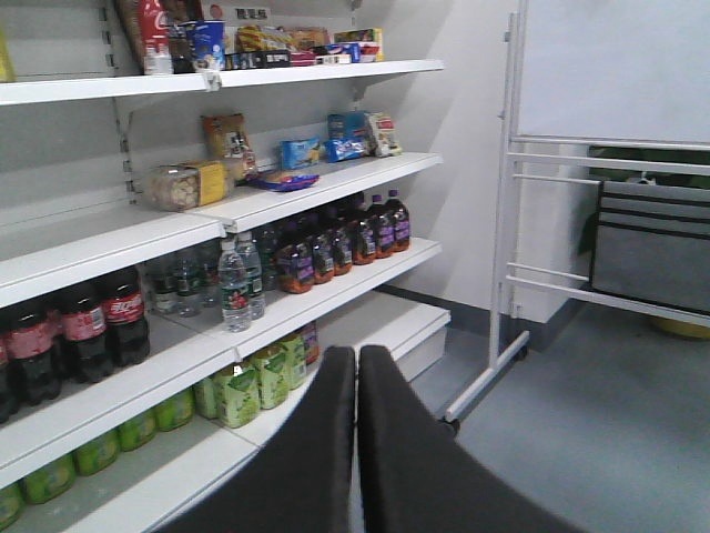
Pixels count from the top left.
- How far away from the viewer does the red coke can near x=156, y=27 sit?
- 1.001 m
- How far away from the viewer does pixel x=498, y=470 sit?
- 1.451 m
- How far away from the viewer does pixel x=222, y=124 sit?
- 1.431 m
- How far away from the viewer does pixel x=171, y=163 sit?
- 1.395 m
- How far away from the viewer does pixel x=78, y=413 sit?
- 1.025 m
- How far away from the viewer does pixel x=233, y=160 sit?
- 1.444 m
